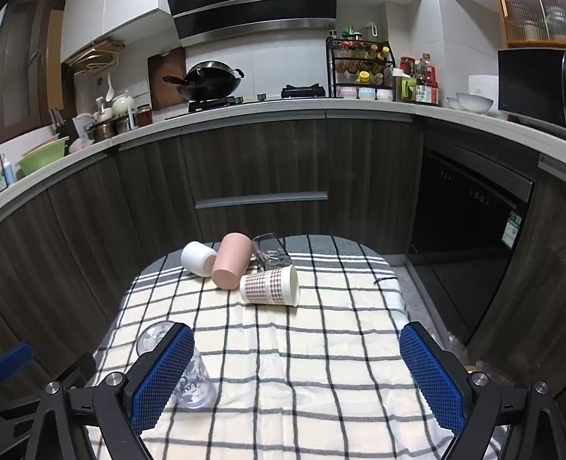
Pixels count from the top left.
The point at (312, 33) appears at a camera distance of one hundred eighteen centimetres.
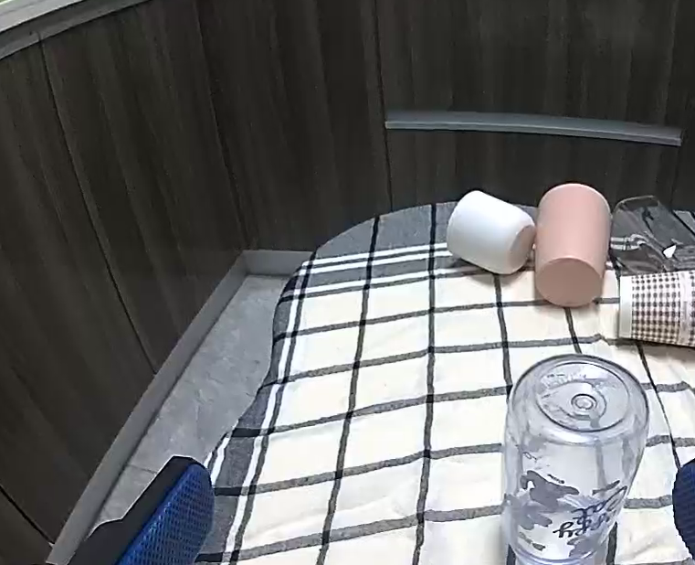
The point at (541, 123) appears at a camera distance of one hundred one centimetres.
